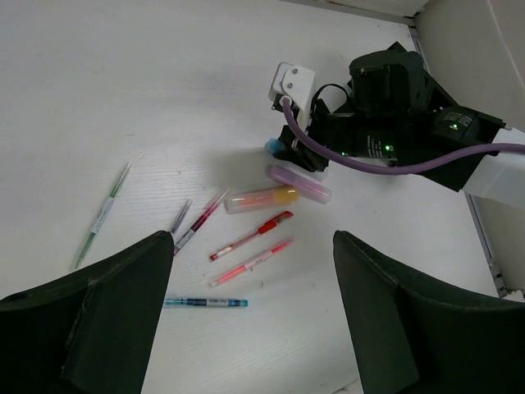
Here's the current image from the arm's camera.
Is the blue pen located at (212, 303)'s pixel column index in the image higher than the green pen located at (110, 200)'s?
yes
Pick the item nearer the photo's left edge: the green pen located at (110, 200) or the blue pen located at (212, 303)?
the green pen
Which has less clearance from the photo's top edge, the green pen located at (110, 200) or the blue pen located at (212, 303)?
the green pen
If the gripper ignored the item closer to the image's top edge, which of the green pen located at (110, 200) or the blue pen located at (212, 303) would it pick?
the blue pen
